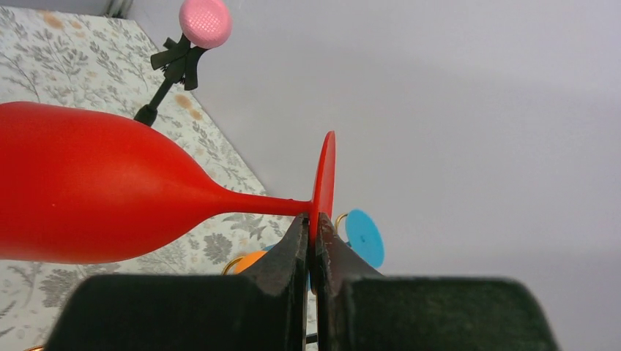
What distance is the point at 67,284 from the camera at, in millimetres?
About 393 millimetres.
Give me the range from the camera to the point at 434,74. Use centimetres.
About 52.7 centimetres.
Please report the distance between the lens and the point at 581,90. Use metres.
About 0.459 metres.
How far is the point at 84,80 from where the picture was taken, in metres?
About 0.564 metres.
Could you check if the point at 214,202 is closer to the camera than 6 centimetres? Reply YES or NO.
NO.
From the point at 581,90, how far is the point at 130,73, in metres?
About 0.798 metres.
